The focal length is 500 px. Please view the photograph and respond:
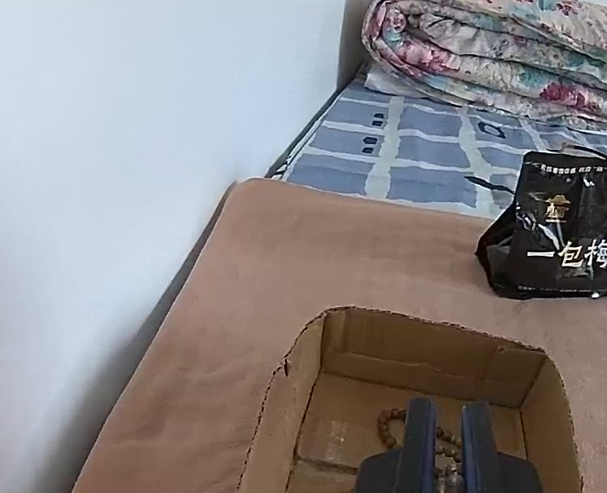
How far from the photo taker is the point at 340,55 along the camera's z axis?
112.1 cm

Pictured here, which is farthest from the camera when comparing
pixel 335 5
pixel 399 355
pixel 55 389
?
pixel 335 5

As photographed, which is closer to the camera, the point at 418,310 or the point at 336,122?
the point at 418,310

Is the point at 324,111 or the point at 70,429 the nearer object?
the point at 70,429

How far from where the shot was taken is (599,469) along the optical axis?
28.5 centimetres

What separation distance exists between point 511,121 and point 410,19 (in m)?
0.330

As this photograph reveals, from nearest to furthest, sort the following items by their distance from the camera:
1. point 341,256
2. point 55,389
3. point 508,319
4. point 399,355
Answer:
point 55,389
point 399,355
point 508,319
point 341,256

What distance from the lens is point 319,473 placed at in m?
0.291

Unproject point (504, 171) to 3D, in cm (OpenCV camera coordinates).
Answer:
(32.2, -12.7, 76.6)

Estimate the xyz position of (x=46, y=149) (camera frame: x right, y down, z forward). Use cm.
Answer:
(-15.8, -5.9, 27.1)

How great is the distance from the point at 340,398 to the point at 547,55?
1.009 m

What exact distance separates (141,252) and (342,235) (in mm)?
225

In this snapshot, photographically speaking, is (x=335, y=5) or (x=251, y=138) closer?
(x=251, y=138)

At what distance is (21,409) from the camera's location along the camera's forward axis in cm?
26.2

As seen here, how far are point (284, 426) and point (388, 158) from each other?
577 millimetres

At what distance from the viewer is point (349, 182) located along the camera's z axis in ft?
2.280

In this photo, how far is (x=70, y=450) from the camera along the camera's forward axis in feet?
1.016

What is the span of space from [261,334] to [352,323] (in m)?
0.099

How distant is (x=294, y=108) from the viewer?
82.6 centimetres

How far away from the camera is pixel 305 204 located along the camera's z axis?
580 millimetres

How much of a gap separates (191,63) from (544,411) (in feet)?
1.341

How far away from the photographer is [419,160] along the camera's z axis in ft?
2.575

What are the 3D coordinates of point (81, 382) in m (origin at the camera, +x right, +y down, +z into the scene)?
(-0.166, 0.091, 0.331)
